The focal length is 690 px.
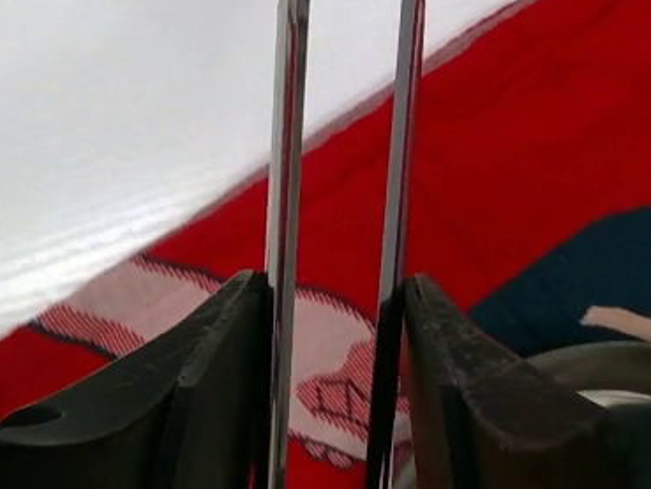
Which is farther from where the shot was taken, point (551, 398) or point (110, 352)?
point (110, 352)

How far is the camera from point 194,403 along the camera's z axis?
79mm

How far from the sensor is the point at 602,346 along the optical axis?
292 mm

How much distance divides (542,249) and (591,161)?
48mm

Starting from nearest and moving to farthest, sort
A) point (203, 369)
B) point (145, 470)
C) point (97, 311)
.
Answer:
point (145, 470) → point (203, 369) → point (97, 311)

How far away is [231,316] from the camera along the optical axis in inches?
4.33

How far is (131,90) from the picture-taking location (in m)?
0.31

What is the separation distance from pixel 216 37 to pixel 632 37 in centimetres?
19.4

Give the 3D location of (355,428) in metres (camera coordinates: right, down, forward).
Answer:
(0.014, 0.081, 0.311)

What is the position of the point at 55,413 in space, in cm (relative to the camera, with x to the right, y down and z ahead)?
(-2.8, 1.7, 7.3)

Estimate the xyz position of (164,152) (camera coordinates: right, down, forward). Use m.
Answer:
(-0.072, -0.041, 0.312)

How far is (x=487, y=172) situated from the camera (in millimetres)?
310

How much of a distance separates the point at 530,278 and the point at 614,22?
12.6 cm

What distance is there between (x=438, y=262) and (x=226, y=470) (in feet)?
0.74

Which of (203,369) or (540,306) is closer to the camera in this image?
(203,369)

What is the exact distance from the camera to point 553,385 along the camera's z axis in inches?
3.20

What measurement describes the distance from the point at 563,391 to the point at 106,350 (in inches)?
10.05

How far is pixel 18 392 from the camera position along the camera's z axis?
0.980 feet

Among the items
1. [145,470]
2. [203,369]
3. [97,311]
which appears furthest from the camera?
[97,311]

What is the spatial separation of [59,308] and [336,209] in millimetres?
124

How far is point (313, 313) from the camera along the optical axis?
1.013 ft

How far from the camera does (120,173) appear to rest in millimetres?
311
